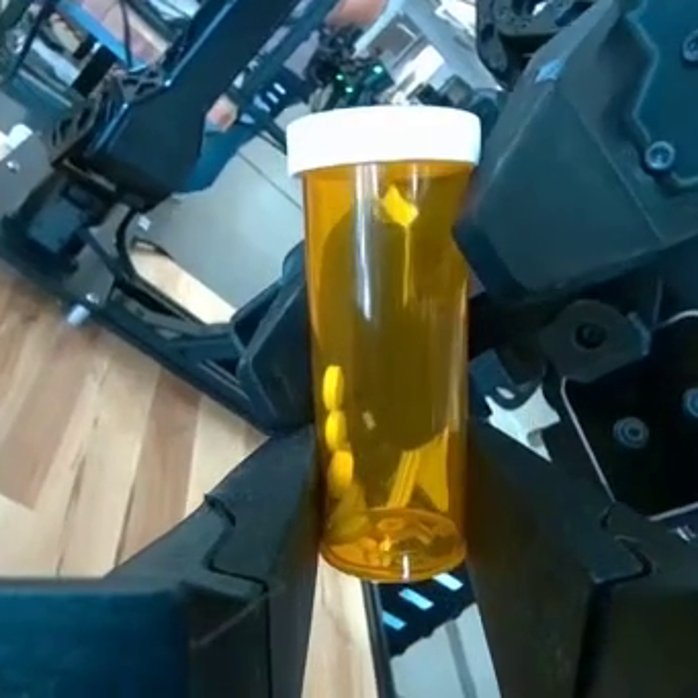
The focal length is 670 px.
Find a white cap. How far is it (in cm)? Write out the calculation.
Pixel: (385, 140)
Endpoints: (288, 143), (480, 130)
Apparent span = √((480 − 288)² + (143 − 130)²) = 192 px
Real span ≈ 2.7 cm
Depth = focal length × real span ÷ apparent span = 670 × 2.7 ÷ 192 = 9.4 cm
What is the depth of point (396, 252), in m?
0.090
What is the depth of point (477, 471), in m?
0.091
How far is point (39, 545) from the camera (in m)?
0.366
